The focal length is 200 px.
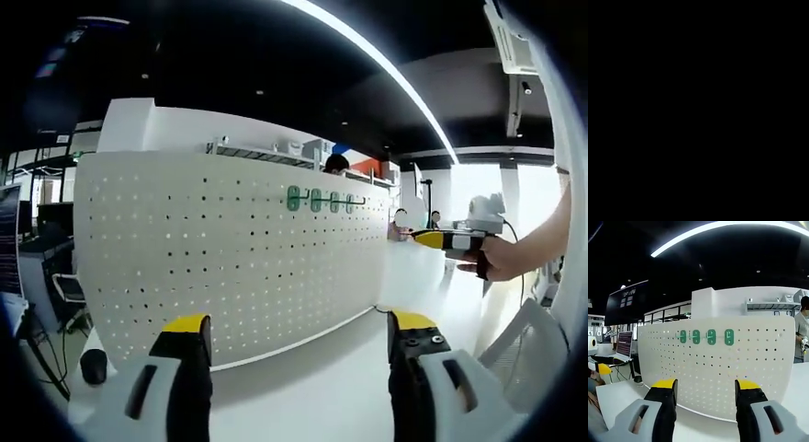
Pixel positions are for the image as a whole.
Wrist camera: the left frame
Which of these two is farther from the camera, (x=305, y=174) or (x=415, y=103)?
(x=415, y=103)

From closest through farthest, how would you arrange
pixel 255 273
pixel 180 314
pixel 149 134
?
pixel 180 314 → pixel 255 273 → pixel 149 134

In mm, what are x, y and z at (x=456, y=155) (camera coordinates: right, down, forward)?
(4058, -1775, 3452)

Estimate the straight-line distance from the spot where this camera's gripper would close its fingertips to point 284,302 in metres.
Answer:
0.24

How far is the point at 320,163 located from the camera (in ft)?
9.67

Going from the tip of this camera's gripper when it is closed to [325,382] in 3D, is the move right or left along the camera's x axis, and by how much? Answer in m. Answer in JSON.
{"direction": "right", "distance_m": 0.051}

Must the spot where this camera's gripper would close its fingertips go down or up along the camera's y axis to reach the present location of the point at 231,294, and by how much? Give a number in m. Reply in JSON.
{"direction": "down", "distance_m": 0.059}

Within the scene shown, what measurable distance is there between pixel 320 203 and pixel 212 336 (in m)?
0.32

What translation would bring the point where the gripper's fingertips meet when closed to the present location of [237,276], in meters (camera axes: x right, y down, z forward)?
(-0.092, 0.031, 0.166)

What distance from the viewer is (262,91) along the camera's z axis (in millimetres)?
2190

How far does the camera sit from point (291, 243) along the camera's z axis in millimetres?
345

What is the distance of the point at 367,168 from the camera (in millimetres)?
4370

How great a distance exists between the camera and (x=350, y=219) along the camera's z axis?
1.425 ft

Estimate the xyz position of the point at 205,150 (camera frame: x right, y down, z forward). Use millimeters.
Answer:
(-1305, -1056, 2398)

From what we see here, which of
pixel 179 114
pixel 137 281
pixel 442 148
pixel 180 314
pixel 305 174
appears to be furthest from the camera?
pixel 442 148

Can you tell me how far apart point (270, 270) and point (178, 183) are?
0.666ft

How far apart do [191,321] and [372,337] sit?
44.6cm

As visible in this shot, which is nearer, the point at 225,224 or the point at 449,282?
the point at 225,224

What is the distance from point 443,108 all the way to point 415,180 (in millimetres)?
2058

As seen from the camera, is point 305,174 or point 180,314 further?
point 305,174

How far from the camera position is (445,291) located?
580mm

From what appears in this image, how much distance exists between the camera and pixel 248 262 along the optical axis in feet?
0.98

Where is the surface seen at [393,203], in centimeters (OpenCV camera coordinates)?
(230.2, -52.8, 423.5)

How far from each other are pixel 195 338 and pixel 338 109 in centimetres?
335.7

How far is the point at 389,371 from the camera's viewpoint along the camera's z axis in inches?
10.39

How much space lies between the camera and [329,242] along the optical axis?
0.40m

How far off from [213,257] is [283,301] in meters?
0.16
